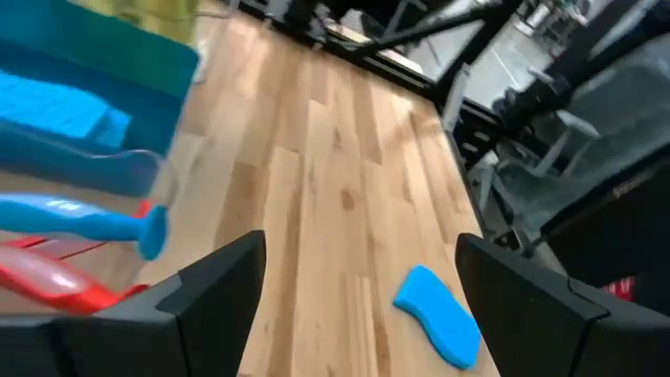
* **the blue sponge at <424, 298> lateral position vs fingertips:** Right by 8.9 centimeters
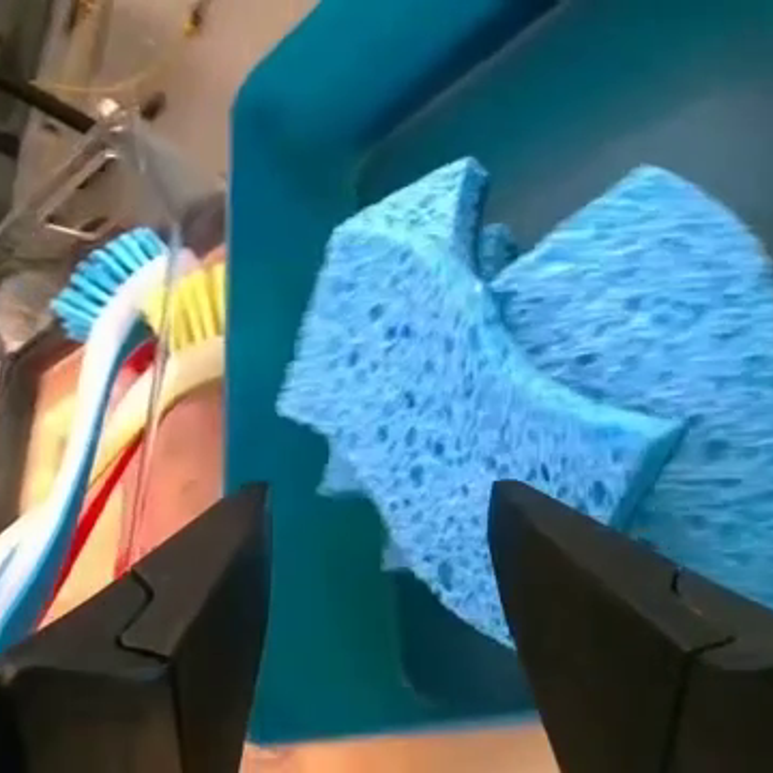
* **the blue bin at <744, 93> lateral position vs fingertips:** Right by 11.3 centimeters
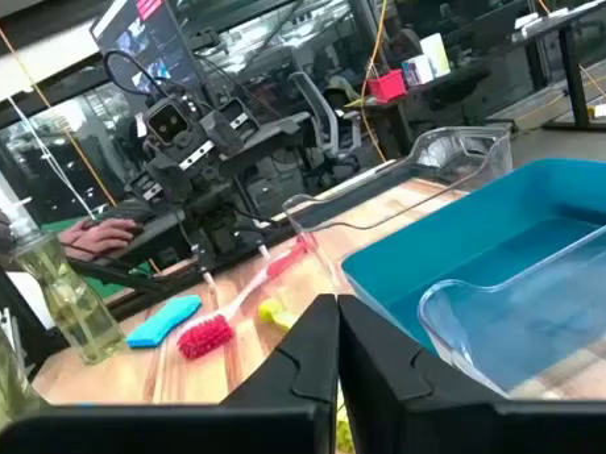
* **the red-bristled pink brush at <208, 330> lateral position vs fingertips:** Left by 12.4 centimeters
